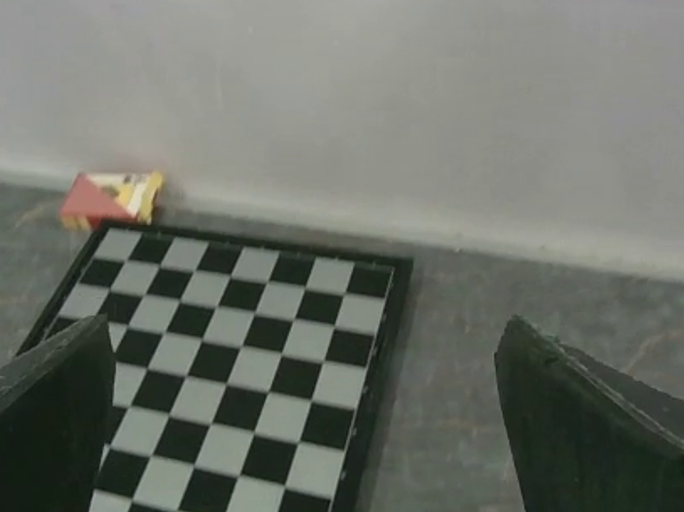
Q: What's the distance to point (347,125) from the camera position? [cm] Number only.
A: 65.3
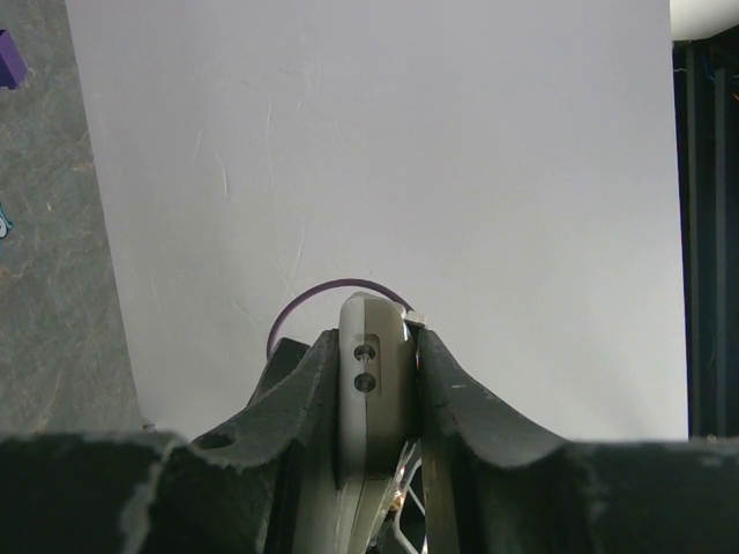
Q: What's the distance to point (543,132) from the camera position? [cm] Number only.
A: 79.7
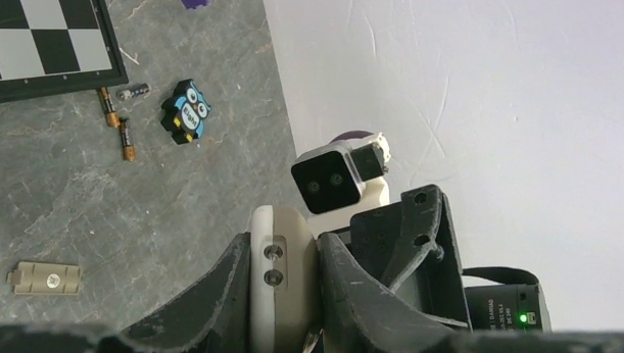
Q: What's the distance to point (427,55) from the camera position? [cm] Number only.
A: 72.9
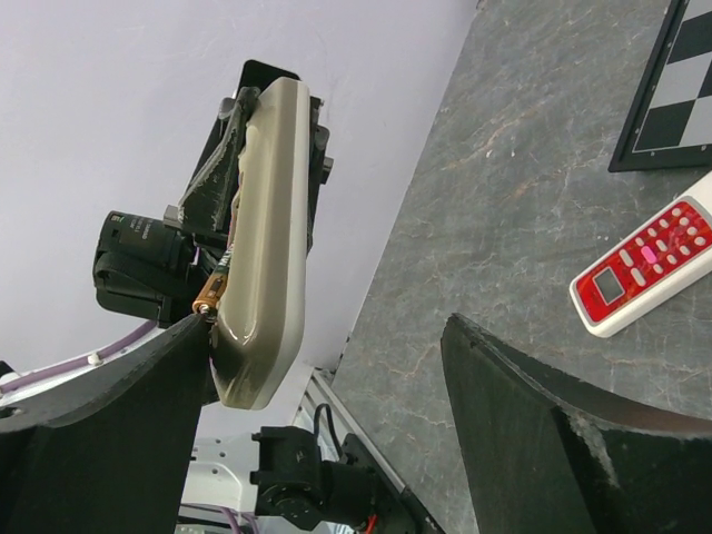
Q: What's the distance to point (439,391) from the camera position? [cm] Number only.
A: 51.8
